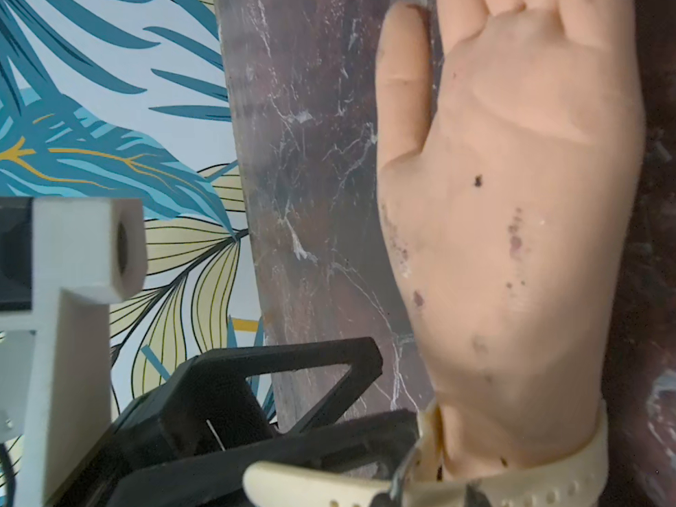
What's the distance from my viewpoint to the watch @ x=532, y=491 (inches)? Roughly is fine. ~4 inches
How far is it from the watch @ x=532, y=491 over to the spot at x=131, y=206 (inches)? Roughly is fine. ~6 inches
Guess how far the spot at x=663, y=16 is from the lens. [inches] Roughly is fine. ~4 inches
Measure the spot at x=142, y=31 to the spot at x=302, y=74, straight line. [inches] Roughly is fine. ~16 inches
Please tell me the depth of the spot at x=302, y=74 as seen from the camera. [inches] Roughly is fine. ~13 inches
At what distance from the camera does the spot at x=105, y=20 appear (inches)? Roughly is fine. ~25 inches
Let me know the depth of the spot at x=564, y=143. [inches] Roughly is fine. ~4 inches
